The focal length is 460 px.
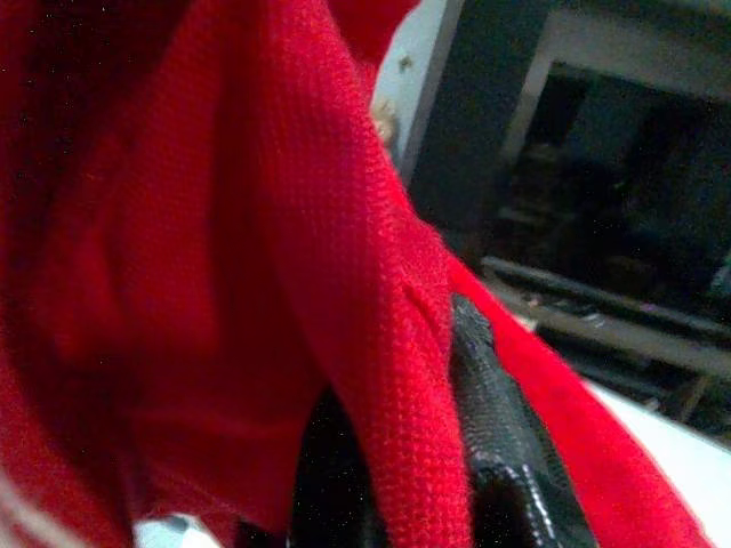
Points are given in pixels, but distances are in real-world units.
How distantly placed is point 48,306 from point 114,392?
0.074 ft

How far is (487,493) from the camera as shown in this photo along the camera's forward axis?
0.183ft

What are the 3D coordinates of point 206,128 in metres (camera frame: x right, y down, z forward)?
(-0.024, -0.021, 0.068)

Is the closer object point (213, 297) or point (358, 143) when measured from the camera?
point (358, 143)

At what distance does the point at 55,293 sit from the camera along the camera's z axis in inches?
3.26

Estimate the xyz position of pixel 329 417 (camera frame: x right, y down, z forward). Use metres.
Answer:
(-0.005, 0.020, 0.063)

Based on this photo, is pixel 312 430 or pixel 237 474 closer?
pixel 312 430

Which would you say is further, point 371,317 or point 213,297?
point 213,297

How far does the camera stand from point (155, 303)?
0.269 ft

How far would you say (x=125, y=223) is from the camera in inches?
3.03

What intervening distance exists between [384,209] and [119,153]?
0.05 metres

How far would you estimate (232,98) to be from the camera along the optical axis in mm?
63

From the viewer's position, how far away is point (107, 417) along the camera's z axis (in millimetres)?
95

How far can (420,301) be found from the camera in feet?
0.21

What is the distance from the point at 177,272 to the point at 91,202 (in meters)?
0.02

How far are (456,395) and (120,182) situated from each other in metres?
0.06

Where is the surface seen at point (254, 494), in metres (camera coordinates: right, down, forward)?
(-0.023, 0.046, 0.094)

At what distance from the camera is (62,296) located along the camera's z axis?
0.08 m

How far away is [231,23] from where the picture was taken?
6.1 centimetres

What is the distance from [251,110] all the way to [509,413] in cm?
5.3
